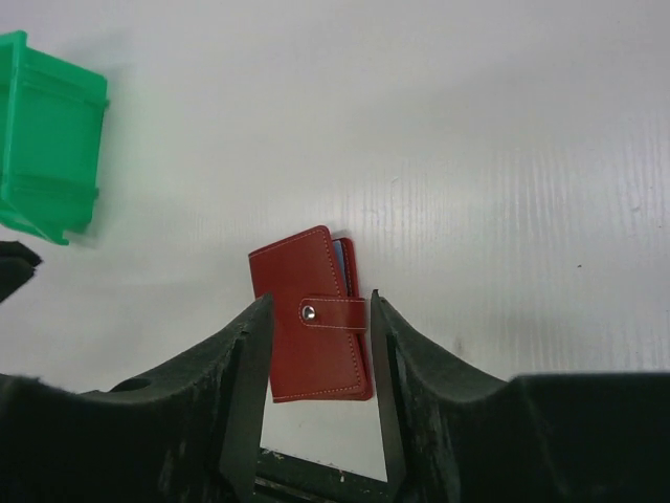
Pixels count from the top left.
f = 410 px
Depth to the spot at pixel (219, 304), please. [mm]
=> 324 millimeters.
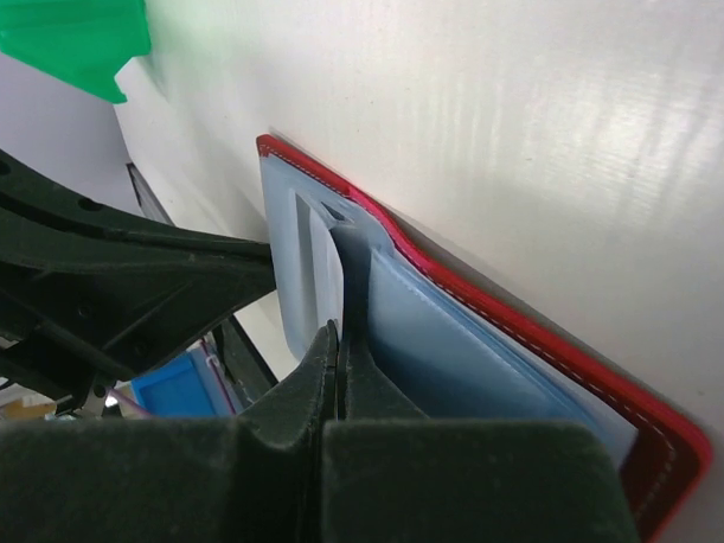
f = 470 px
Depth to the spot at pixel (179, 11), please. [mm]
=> 222 millimeters.
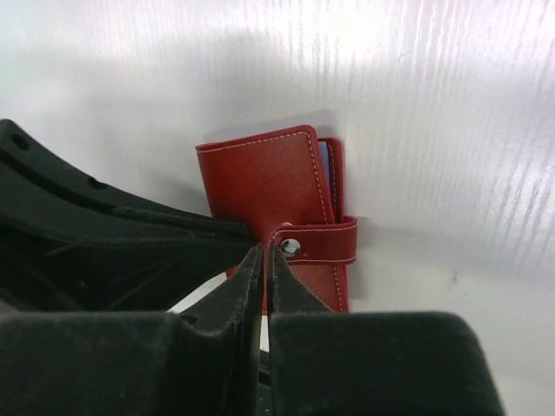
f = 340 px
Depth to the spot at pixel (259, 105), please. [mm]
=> 176 millimeters.
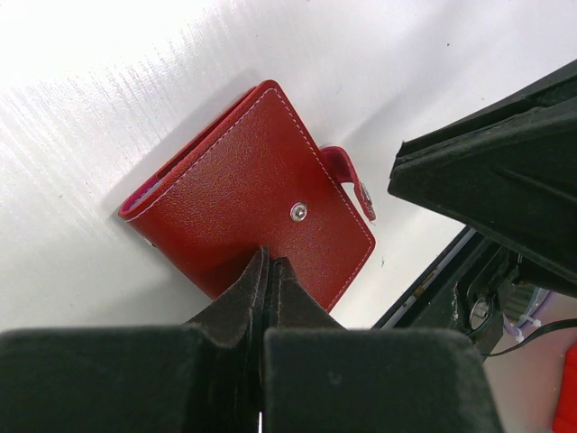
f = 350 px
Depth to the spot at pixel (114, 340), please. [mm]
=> 33 millimeters.
